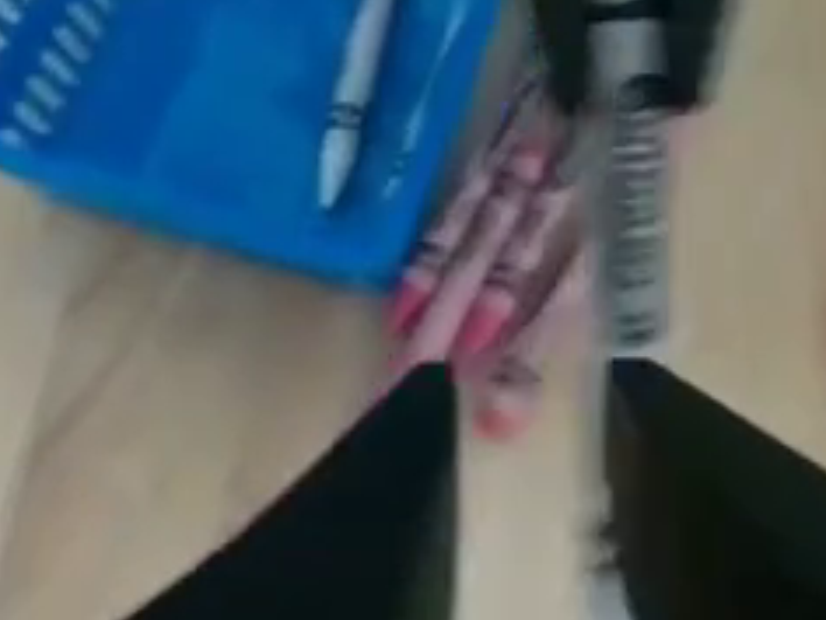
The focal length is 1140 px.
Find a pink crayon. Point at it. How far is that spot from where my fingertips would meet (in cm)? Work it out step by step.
Where the fingertips would meet: at (550, 400), depth ≈ 10.9 cm
Pink crayon: at (526, 250), depth ≈ 24.4 cm
Ahead = object depth − fingertip depth = 24.4 − 10.9 = 13.5 cm
Right of the fingertips ≈ 0.8 cm
Down from the fingertips ≈ -0.9 cm
Total distance = √(ahead² + right² + down²) = √(13.5² + 0.8² + (-0.9)²) = 13.6 cm
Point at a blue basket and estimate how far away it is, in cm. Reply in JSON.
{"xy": [106, 54], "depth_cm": 27.8}
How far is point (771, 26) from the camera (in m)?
0.270
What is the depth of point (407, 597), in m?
0.071
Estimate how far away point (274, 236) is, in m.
0.195
